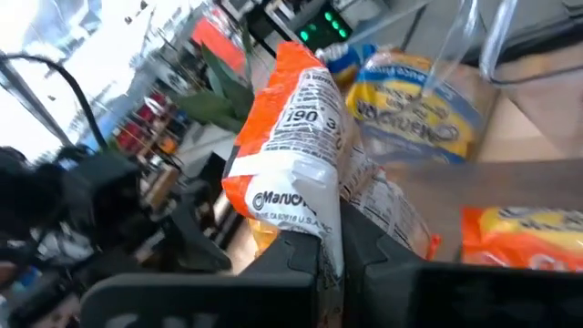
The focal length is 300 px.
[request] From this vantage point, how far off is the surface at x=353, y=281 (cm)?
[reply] 6.9 cm
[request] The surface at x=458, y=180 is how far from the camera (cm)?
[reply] 26.8 cm
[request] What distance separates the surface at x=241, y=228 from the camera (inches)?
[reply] 22.3 in
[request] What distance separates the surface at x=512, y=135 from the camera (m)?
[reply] 0.252 m
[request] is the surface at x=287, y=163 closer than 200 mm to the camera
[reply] Yes
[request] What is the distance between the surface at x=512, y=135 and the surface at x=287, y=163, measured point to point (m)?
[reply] 0.253 m
